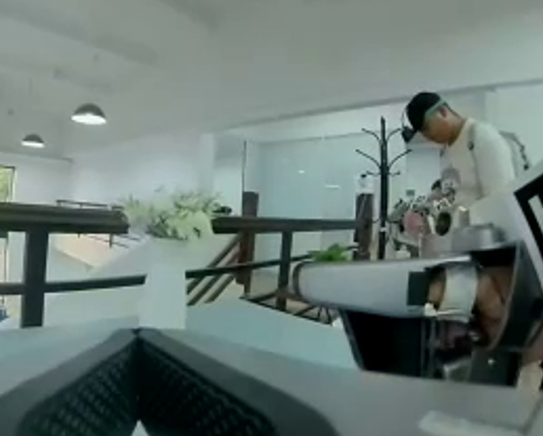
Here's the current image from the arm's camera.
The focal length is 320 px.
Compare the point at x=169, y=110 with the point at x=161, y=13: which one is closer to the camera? the point at x=161, y=13
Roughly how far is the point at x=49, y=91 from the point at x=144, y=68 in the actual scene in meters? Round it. approximately 1.9 m
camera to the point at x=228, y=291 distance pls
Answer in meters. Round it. approximately 3.7 m
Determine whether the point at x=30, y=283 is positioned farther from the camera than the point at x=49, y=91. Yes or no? no
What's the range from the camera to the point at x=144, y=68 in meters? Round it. approximately 4.7 m
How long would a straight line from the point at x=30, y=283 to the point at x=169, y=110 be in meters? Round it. approximately 4.3 m
